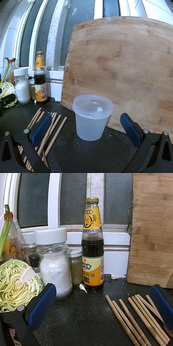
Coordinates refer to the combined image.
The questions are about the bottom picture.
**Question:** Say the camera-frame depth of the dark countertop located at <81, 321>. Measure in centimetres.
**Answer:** 19.1 centimetres.

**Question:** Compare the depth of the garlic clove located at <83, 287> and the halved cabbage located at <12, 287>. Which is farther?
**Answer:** The garlic clove.

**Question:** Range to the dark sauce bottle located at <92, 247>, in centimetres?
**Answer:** 26.9 centimetres.

